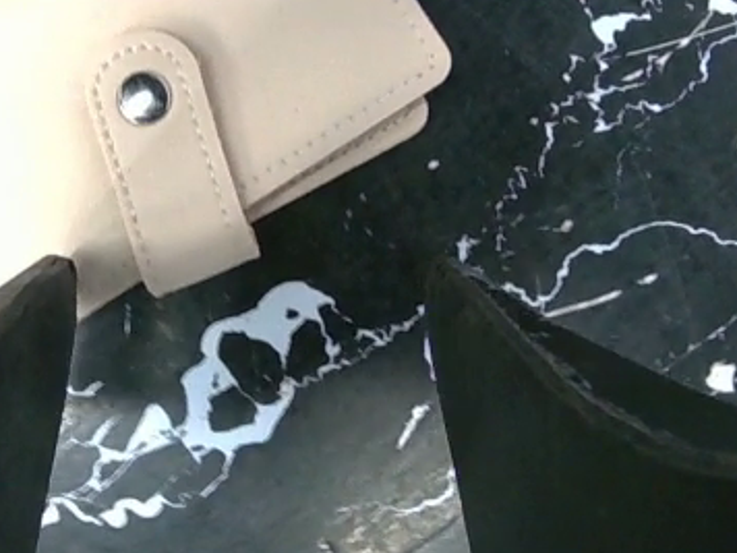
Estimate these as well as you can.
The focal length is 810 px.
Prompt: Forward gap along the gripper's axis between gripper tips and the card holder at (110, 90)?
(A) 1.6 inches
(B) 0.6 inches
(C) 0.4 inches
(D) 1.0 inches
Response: D

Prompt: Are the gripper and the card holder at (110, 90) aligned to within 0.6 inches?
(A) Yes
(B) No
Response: B

